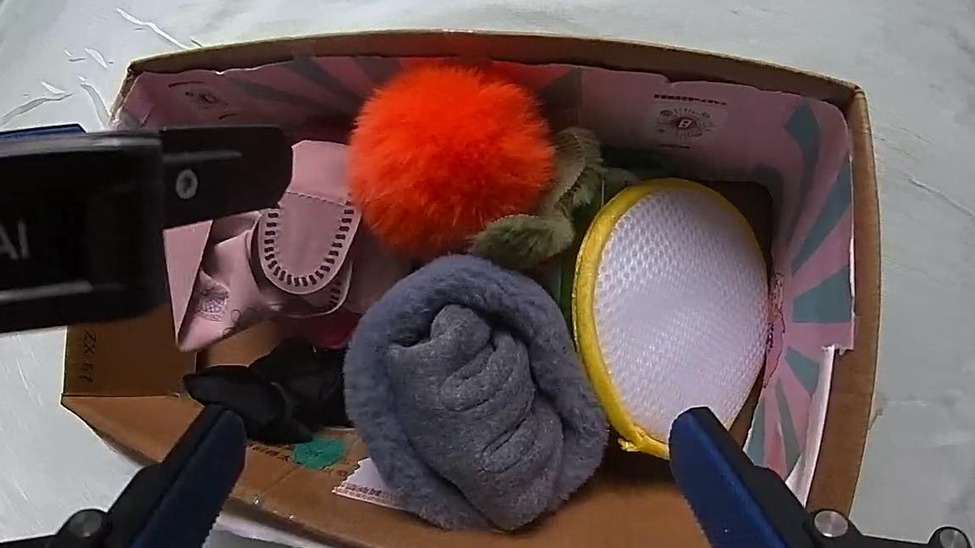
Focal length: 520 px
width of the fluffy orange ball, in millimeters? A rough figure will do. -> 65 millimetres
Camera distance of the cardboard box, in millimeters? A rough figure will do. -> 139 millimetres
Please tell me the depth of the fluffy orange ball as seen from the camera. I need it in millimeters. A rough figure will do. -> 144 millimetres
